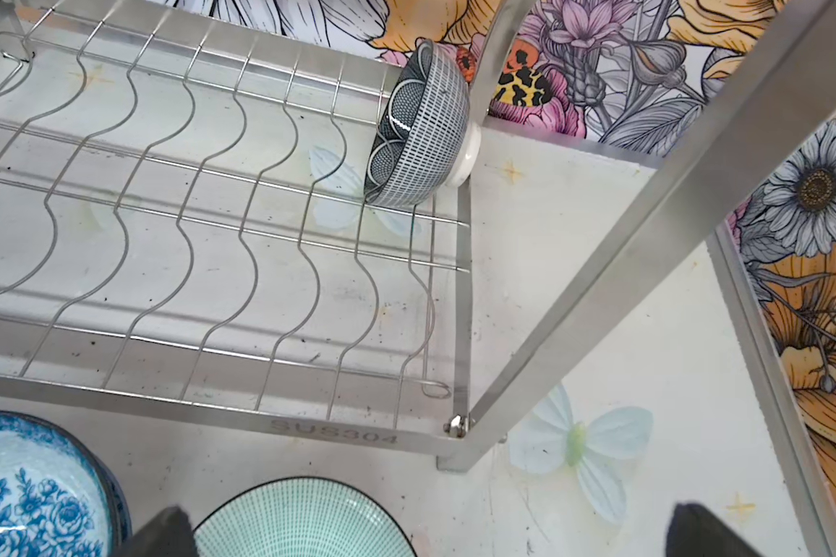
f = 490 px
Input: how far left or right do the fingers have to go to be in line with the dish rack located at (71, 216)
(in inches)
Output: left 9.7 in
Input: How far to go forward till I'm level with the dish rack located at (71, 216) (inches)?
Output: 9.9 in
